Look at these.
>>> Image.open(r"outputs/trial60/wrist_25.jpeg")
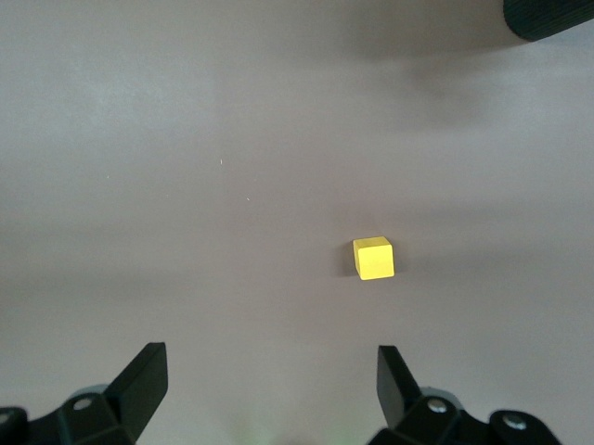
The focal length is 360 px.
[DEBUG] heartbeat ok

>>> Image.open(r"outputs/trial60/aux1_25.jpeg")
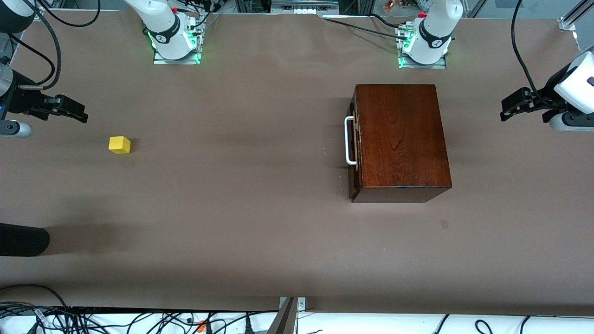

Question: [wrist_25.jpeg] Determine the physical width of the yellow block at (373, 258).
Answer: about 5.6 centimeters

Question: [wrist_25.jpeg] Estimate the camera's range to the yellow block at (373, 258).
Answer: about 51.7 centimeters

